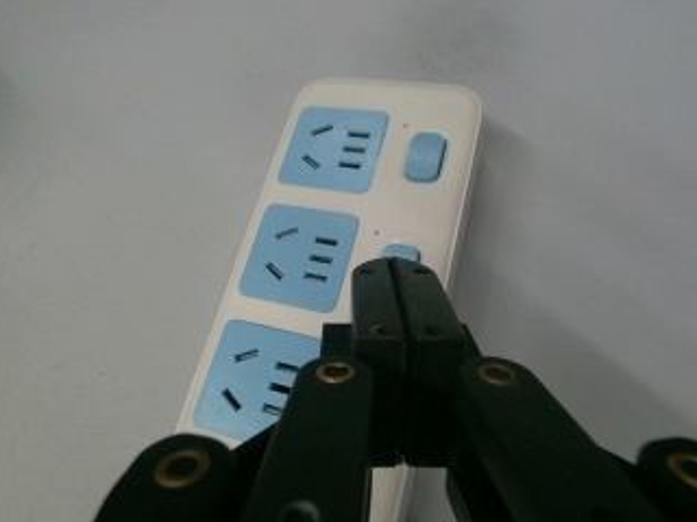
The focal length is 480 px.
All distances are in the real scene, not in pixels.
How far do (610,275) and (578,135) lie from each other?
5.7 cm

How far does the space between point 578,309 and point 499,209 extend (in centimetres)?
4.5

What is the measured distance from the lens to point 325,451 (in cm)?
5.5

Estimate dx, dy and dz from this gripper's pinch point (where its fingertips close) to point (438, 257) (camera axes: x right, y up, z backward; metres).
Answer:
(0.021, 0.007, -0.033)

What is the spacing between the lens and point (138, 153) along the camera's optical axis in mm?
231

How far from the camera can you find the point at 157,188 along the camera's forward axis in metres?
0.22

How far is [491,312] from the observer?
0.539 ft

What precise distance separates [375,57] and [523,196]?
9.7 centimetres

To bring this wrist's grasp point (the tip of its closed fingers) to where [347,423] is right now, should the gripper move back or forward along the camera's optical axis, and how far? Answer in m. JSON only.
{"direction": "back", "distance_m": 0.054}

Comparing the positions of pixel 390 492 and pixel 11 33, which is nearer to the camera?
pixel 390 492

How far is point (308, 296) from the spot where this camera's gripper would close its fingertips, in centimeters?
4.2

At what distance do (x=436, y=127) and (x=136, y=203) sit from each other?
0.14m

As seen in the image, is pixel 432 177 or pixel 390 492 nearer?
pixel 390 492

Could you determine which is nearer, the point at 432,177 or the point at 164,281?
the point at 432,177

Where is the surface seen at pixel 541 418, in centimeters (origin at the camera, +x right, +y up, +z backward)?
(2.5, -2.0, -6.1)

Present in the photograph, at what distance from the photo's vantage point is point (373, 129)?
168 millimetres

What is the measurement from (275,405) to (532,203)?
116mm

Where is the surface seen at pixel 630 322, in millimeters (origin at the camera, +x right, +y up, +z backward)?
(91, -20, -153)

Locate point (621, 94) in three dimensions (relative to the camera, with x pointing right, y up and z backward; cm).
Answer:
(10.6, 6.4, -18.3)

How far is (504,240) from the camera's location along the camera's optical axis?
0.567 feet

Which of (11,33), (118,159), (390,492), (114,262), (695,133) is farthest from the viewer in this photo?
(11,33)

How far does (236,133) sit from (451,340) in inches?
7.03

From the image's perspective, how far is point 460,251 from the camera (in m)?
0.17

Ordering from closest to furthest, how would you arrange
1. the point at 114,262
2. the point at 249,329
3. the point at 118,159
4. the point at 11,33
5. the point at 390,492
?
the point at 390,492
the point at 249,329
the point at 114,262
the point at 118,159
the point at 11,33

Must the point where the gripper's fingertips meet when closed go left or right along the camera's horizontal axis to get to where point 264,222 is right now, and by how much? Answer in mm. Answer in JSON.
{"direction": "left", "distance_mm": 36}

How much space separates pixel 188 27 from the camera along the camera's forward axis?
258 mm

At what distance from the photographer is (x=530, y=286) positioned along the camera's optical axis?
164 millimetres
